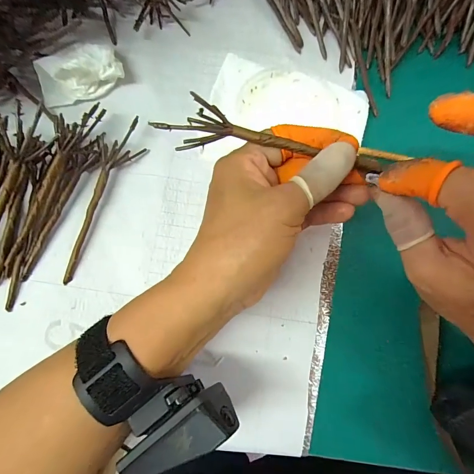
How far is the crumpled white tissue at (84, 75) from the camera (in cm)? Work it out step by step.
Opposite edges: (40, 86), (121, 62)
Physical size ≈ 7.3 cm
Size in pixels = √((121 - 40)² + (86 - 62)²) = 84 px
Focal length ≈ 310 px
Distance = focal length · physical size / size in pixels = 310 · 7.3 / 84 = 26.9 cm
